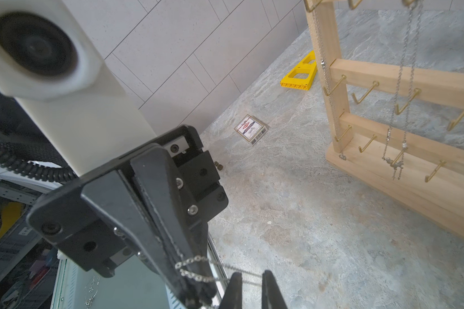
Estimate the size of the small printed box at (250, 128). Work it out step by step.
True size ≈ 6.3 cm
Endpoints: (243, 137), (259, 120)
Size in the image = sqrt((259 - 243)^2 + (137 - 120)^2) = 23 px
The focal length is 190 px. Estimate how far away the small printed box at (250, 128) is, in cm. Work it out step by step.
Depth = focal length * true size / size in the image = 190 * 6.3 / 23 = 52.0 cm
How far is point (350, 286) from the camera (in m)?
0.282
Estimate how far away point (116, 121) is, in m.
0.118
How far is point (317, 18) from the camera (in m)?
0.201
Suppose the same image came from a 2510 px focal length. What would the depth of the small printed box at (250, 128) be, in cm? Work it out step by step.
Depth = focal length * true size / size in the image = 2510 * 6.3 / 23 = 687.5 cm
